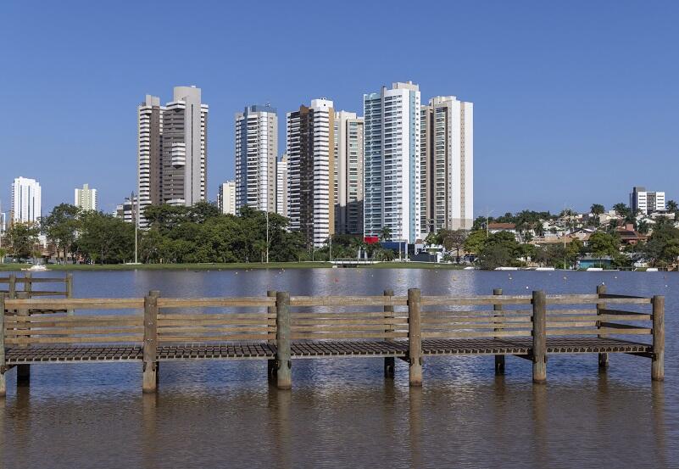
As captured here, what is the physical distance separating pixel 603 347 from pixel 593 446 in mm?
7398

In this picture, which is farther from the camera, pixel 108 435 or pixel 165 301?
pixel 165 301

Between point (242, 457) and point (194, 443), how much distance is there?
5.07 feet

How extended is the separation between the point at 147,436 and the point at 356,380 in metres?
8.54

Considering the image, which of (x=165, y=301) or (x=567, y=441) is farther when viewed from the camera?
(x=165, y=301)

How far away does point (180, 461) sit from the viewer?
15.3 m

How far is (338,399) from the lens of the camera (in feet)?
70.9

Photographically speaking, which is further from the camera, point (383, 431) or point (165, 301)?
point (165, 301)

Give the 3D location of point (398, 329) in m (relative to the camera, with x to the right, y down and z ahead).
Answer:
(1.71, 2.73, 23.98)

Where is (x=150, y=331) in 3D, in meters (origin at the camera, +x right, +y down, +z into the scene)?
(-4.79, 2.45, 21.16)

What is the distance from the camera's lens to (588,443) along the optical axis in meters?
16.8

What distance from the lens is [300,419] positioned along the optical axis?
19016 millimetres

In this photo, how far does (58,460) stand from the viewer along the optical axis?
1534 centimetres

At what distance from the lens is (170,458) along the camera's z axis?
15602mm

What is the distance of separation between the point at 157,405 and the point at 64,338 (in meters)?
3.29

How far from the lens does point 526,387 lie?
2334cm

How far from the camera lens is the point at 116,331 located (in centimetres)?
2209

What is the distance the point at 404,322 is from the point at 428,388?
1944mm

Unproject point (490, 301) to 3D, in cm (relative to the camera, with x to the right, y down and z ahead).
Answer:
(421, 187, 2327)

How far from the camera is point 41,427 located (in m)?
18.2

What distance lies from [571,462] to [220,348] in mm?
10558
